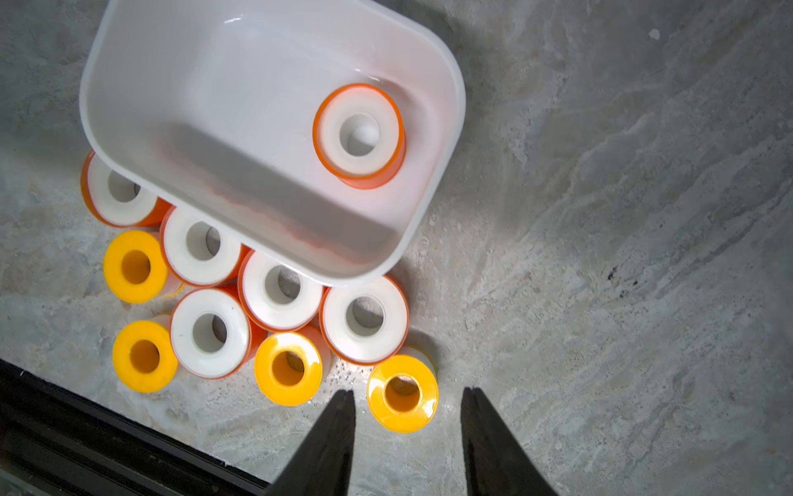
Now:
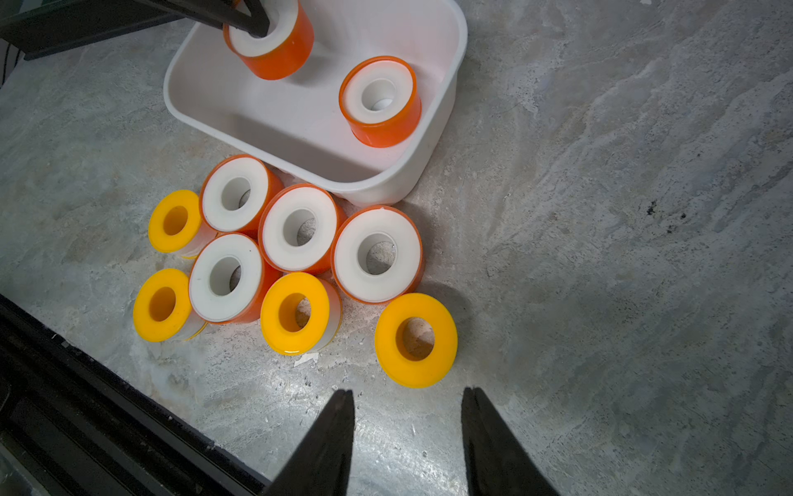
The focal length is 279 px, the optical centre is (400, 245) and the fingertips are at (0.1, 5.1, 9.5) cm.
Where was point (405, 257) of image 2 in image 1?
[392, 322]
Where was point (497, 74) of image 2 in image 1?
[489, 108]
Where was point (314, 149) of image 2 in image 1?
[286, 181]
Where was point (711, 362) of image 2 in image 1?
[628, 400]
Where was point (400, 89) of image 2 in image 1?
[385, 133]
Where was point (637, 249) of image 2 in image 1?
[593, 310]
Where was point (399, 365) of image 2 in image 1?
[388, 414]
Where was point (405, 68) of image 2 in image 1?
[390, 107]
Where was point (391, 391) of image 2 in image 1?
[381, 432]
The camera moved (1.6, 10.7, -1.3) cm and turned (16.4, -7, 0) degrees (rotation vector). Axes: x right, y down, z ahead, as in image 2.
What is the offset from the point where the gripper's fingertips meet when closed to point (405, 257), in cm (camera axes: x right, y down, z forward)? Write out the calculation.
Match in image 1: (392, 322)
Lens distortion: small
Corrected for the turn = (392, 322) rotated by (-16.4, 7, 0) degrees = (428, 419)
Shift in y = 419 − 257 = 162 px
Pixels from centre = 419 − 245 = 174 px
Depth = (focal length × move down − pixels from centre × move ahead) ÷ shift = (279 × 10.7 − 174 × (-1.3)) ÷ 162 = (2985.3 − (-226.2)) ÷ 162 = 3211.5 ÷ 162 = 19.8 cm
Right of the camera = (x − centre x) × depth ÷ focal length = (405 − 400) × 19.8 ÷ 279 = 0.4 cm
Down from the camera = (y − centre y) × depth ÷ focal length = (257 − 245) × 19.8 ÷ 279 = 0.9 cm
From the fingertips = (right, down, depth) − fingertips = (0.4, 0.9, 19.8) − (0.1, 5.1, 9.5) = (0.3, -4.2, 10.3) cm
Between the fingers? no
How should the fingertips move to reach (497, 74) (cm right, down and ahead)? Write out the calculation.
Match in image 1: (489, 108)
Lens distortion: small
Corrected for the turn = (489, 108) rotated by (-16.4, 7, 0) degrees = (518, 193)
Shift in y = 193 − 74 = 119 px
Pixels from centre = 193 − 245 = -52 px
Depth = (focal length × move down − pixels from centre × move ahead) ÷ shift = (279 × 10.7 − (-52) × (-1.3)) ÷ 119 = (2985.3 − 67.6) ÷ 119 = 2917.7 ÷ 119 = 24.5 cm
Right of the camera ≈ 8.5 cm
Down from the camera ≈ -14.0 cm
From the fingertips = (right, down, depth) − fingertips = (8.5, -14.0, 24.5) − (0.1, 5.1, 9.5) = (8.4, -19.1, 15.0) cm
Between the fingers? no
